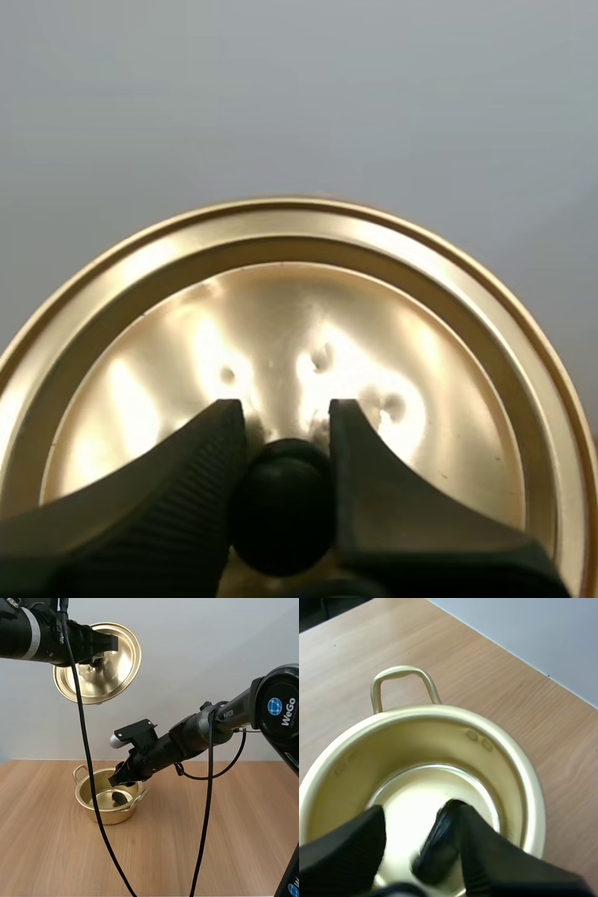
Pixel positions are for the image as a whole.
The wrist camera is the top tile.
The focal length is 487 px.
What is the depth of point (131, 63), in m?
0.26
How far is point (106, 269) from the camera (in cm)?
13.9
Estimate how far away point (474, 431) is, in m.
0.14
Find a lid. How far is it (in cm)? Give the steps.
Location: (430, 350)
Endpoints: (3, 356), (580, 409)
Span in pixels = sqrt((580 - 3)^2 + (409 - 356)^2) = 579 px
True span: about 15.7 cm
Distance = focal length * true span / span in pixels = 487 * 15.7 / 579 = 13.2 cm
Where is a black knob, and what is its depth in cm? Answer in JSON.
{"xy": [283, 505], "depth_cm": 11.2}
